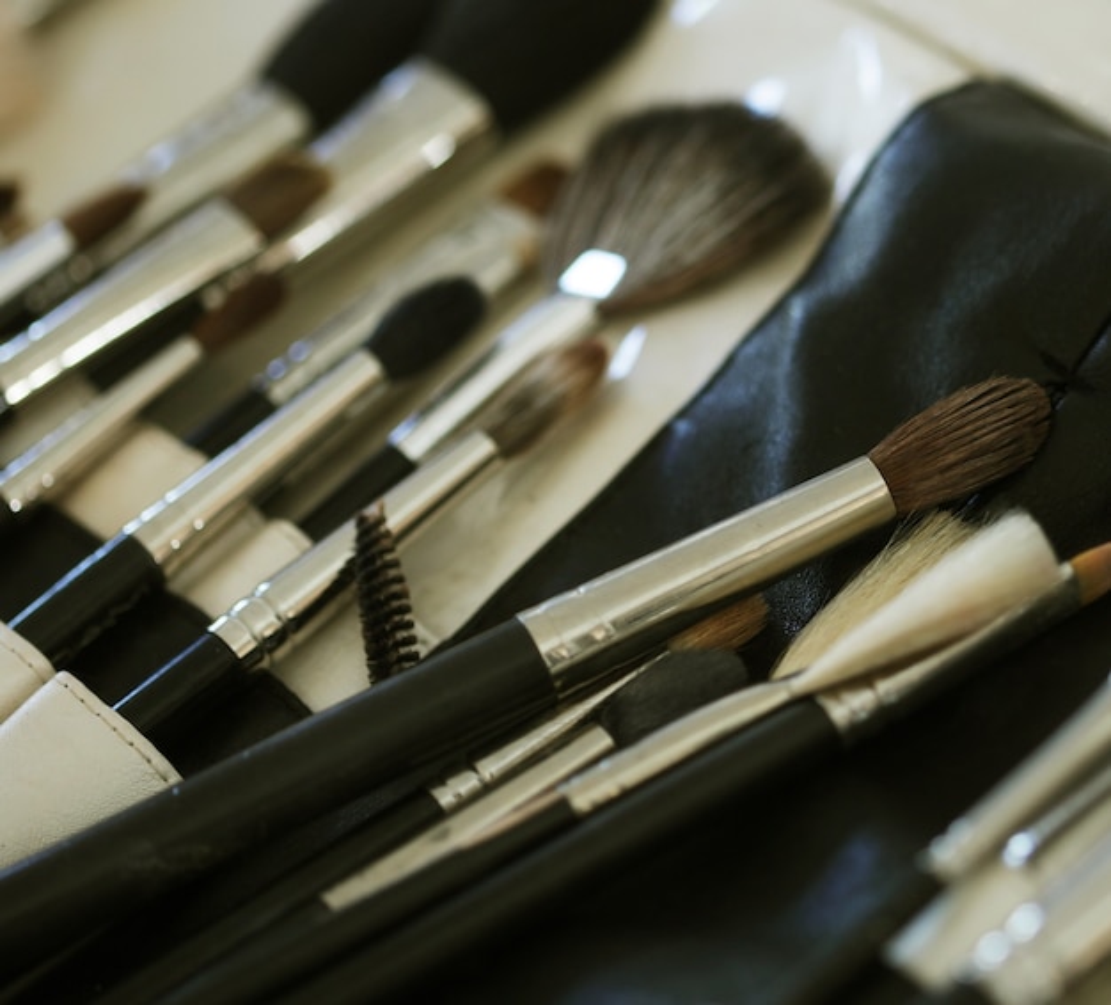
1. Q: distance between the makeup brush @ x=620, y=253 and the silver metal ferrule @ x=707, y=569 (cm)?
The direct distance between the makeup brush @ x=620, y=253 and the silver metal ferrule @ x=707, y=569 works out to 6.4 cm.
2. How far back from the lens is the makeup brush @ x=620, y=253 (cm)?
From the viewpoint of this photo, the makeup brush @ x=620, y=253 is 27.9 cm away.
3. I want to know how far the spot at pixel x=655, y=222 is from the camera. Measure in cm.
Looking through the camera, the spot at pixel x=655, y=222 is about 28.0 cm away.
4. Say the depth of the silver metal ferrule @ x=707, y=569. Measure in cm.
Relative to the camera, the silver metal ferrule @ x=707, y=569 sits at a depth of 23.0 cm.
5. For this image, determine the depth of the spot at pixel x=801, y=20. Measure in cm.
From the look of it, the spot at pixel x=801, y=20 is 29.6 cm from the camera.
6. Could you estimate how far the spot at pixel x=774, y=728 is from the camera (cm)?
From the look of it, the spot at pixel x=774, y=728 is 21.5 cm from the camera.
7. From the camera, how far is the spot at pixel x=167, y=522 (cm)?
The estimated depth of the spot at pixel x=167, y=522 from the camera is 25.3 cm.
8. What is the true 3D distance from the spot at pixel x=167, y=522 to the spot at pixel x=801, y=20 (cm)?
The distance of the spot at pixel x=167, y=522 from the spot at pixel x=801, y=20 is about 11.4 cm.
